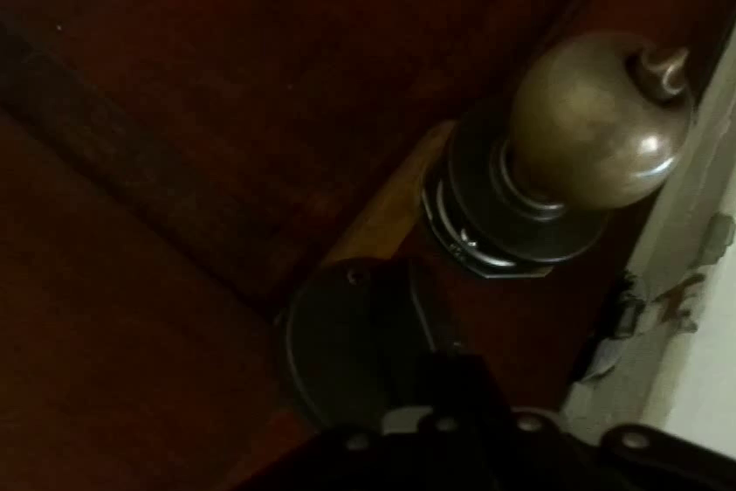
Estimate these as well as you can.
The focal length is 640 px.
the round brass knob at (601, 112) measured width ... 5.1 cm
